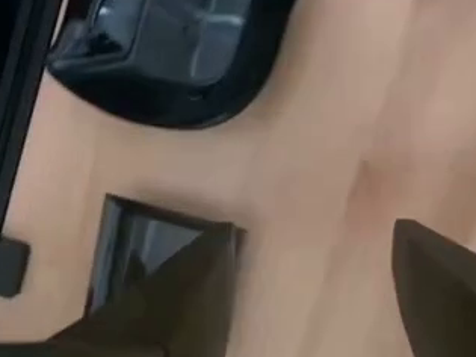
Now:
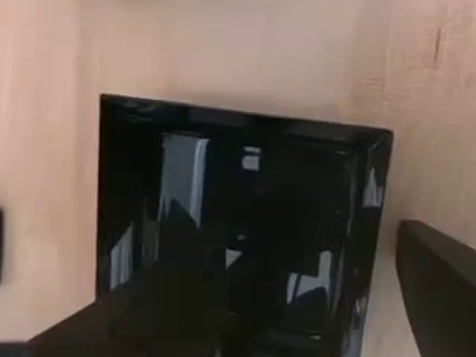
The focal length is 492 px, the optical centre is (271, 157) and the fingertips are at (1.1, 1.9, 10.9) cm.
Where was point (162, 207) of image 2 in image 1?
[128, 254]
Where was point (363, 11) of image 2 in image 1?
[247, 163]
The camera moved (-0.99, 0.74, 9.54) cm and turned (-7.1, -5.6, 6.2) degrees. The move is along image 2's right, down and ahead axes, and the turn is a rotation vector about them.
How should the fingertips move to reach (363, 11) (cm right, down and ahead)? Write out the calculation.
Same point in image 1: (247, 163)
Lens distortion: small
Corrected for the turn = (247, 163) rotated by (7.1, 5.6, -6.2) degrees = (293, 102)
Parallax in y = 102 - 11 = 91 px
Pixels from centre = 102 - 157 = -55 px
Depth = (focal length * move down - pixels from centre * move ahead) / parallax = (492 * 0.74 - (-55) * 9.54) / 91 = (364.08 - (-524.7)) / 91 = 888.78 / 91 = 9.8 cm
Right of the camera = (x - centre x) * depth / focal length = (363 - 271) * 9.8 / 492 = 1.8 cm
Down from the camera = (y - centre y) * depth / focal length = (11 - 157) * 9.8 / 492 = -2.9 cm
From the fingertips = (right, down, depth) - fingertips = (1.8, -2.9, 9.8) - (1.1, 1.9, 10.9) = (0.7, -4.8, -1.1) cm
If I closed now, would that point be between the fingertips? no
